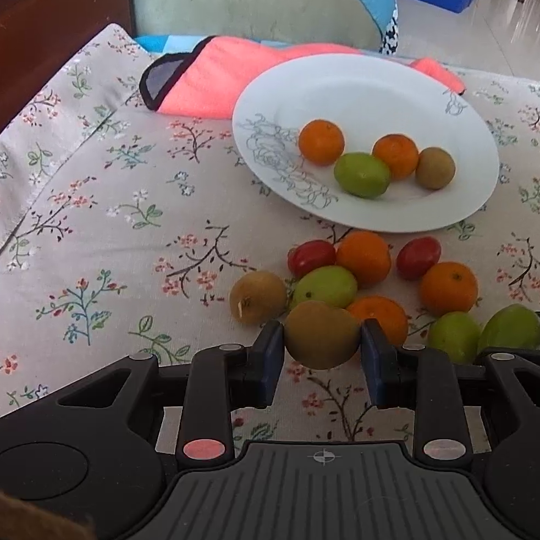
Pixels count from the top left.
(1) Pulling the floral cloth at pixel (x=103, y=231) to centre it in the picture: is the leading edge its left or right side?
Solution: right
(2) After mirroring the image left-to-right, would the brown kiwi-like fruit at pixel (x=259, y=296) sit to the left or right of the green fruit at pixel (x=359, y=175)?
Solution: right
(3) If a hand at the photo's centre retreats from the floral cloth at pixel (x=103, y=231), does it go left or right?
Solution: right
